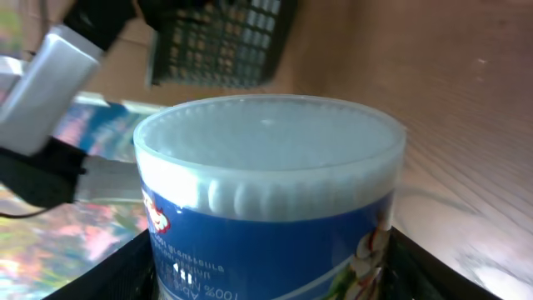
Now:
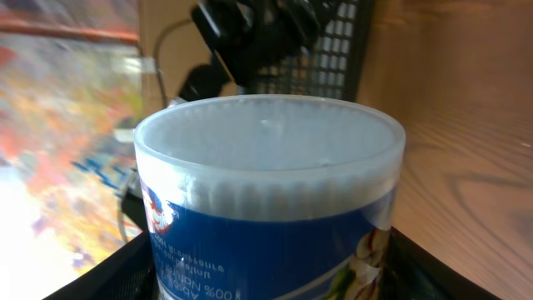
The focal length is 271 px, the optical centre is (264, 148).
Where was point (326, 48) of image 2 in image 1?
[255, 3]
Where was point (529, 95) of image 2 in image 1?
[418, 87]
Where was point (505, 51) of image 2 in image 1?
[410, 43]
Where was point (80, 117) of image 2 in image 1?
out of view
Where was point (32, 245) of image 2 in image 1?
out of view
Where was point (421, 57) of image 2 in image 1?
[343, 33]
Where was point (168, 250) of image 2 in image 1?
on the gripper
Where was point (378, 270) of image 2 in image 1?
on the gripper
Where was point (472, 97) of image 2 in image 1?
[377, 80]
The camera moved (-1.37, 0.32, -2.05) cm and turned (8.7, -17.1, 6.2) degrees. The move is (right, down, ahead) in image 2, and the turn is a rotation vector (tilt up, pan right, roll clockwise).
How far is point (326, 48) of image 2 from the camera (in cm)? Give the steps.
Same point in image 1: (255, 3)
Lens distortion: small
Without the rotation = (255, 3) rotated by (-8.7, 17.1, -6.2) degrees = (322, 47)
Disparity in x = 322 − 326 = -4 px, too small to triangulate
Depth ≈ 59.0 cm
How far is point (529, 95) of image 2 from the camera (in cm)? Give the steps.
Same point in image 1: (418, 87)
Lens distortion: small
Without the rotation = (418, 87) rotated by (-8.7, 17.1, -6.2) degrees = (535, 95)
Disparity in x = 535 − 529 = 6 px, too small to triangulate
Depth ≈ 27.9 cm
